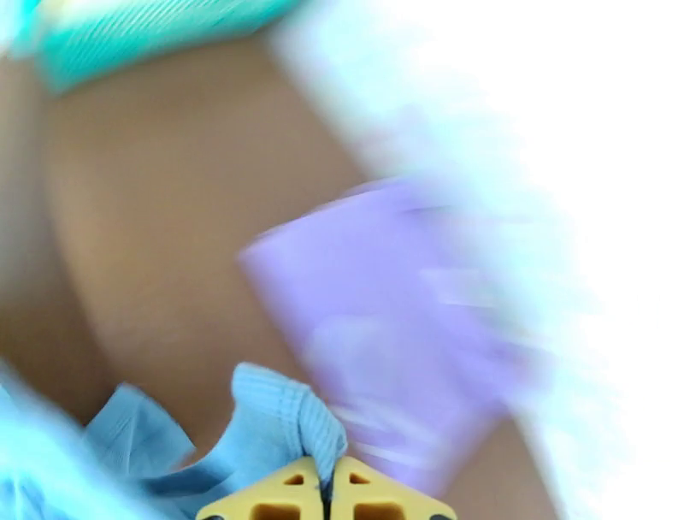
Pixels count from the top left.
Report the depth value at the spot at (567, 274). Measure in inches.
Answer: 11.8 inches.
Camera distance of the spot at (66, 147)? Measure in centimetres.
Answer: 24.1 centimetres.
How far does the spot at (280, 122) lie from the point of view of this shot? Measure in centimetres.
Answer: 34.0 centimetres.
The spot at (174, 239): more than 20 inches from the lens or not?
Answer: No.
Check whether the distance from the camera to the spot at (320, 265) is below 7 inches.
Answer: No.
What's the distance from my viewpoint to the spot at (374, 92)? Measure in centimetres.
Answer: 37.5 centimetres.
